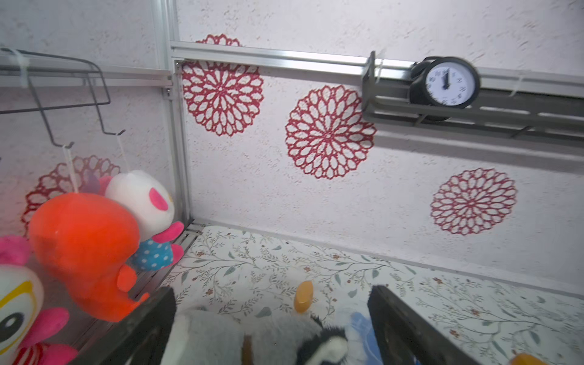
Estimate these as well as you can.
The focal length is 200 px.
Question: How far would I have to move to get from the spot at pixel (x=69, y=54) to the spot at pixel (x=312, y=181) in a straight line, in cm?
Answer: Roughly 47.5 cm.

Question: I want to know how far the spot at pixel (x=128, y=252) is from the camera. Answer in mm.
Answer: Roughly 293 mm.

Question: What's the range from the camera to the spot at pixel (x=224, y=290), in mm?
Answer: Roughly 409 mm.

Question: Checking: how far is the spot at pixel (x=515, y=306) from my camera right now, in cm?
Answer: Roughly 42.8 cm.

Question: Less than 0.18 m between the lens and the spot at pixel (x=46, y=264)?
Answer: No.

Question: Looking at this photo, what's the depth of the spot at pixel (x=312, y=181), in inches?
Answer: Roughly 20.5 in.

